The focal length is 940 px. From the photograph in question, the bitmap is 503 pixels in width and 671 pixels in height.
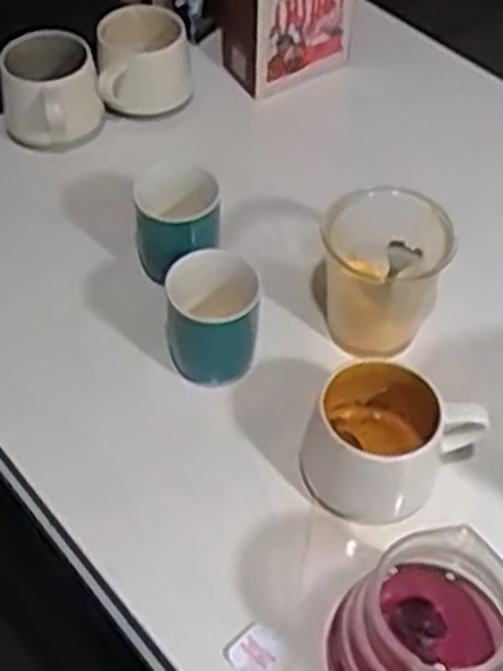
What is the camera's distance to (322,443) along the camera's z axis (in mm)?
594

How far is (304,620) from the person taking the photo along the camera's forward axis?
0.577 m

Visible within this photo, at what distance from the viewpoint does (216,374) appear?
26.23 inches

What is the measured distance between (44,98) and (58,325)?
186 millimetres

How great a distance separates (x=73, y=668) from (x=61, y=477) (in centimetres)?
90.5

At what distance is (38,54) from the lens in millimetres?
796

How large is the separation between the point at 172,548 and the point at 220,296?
0.178 meters

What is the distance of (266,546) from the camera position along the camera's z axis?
1.955ft

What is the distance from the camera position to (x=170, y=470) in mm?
625

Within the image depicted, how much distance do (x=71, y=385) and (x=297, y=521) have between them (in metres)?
0.201

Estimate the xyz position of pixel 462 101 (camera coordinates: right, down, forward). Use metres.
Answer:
(0.199, -0.221, 0.889)

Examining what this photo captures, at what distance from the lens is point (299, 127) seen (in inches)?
34.68

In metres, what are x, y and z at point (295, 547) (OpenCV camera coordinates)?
(0.027, 0.134, 0.593)

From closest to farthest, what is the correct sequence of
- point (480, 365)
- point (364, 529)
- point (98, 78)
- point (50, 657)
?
1. point (364, 529)
2. point (480, 365)
3. point (98, 78)
4. point (50, 657)

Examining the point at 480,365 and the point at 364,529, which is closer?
the point at 364,529

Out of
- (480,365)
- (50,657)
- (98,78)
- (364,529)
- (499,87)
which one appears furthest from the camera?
(50,657)

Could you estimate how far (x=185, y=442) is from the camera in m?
0.635

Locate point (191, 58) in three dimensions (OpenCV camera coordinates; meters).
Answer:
(-0.053, -0.243, 0.817)

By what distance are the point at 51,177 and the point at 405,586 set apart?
17.89 inches

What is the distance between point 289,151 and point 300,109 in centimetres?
3.9

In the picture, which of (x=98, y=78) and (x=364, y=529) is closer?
(x=364, y=529)

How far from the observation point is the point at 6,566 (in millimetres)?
1440

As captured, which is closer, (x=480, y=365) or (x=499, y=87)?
(x=480, y=365)
